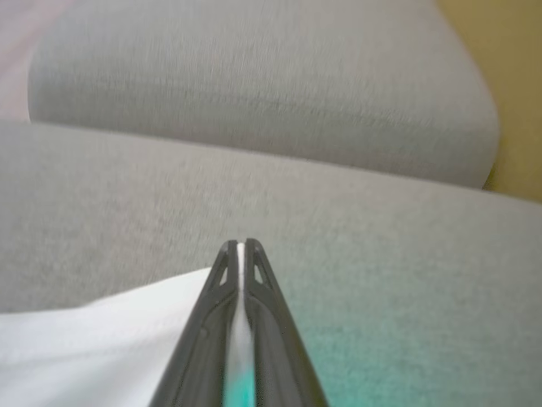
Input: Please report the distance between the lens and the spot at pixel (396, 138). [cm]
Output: 30.3 cm, roughly.
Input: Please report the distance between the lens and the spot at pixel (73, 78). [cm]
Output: 27.7 cm, roughly.
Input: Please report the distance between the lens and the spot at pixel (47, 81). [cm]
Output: 27.5 cm, roughly.
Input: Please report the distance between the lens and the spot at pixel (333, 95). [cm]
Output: 29.1 cm, roughly.
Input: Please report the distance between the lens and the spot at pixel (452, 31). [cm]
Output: 40.7 cm, roughly.
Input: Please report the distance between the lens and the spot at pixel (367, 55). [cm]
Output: 31.9 cm, roughly.
